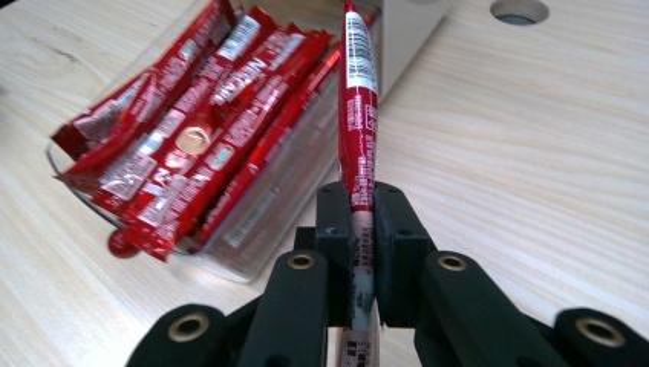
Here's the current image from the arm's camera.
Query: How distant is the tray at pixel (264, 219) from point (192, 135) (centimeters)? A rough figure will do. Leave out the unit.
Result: 6
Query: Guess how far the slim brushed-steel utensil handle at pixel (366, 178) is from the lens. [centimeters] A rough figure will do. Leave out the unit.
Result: Not in view
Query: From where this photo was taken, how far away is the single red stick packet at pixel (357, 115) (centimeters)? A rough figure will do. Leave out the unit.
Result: 10
